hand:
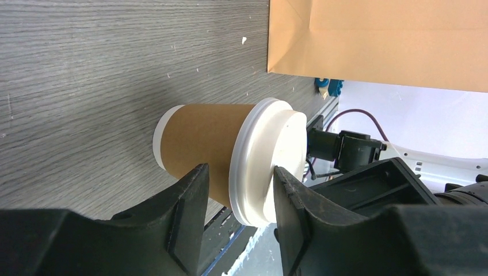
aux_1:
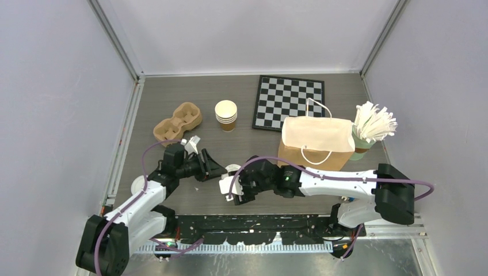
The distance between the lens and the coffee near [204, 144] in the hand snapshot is 16 cm.
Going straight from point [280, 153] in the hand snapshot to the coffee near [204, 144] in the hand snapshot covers 5 cm.
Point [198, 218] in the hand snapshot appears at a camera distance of 11 cm.
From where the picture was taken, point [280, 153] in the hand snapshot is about 15 cm away.
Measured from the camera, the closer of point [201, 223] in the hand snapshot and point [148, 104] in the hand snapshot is point [201, 223] in the hand snapshot.
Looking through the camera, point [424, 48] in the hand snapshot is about 24 cm away.
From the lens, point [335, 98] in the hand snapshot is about 76 cm away.
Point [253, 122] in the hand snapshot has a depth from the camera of 14 cm.
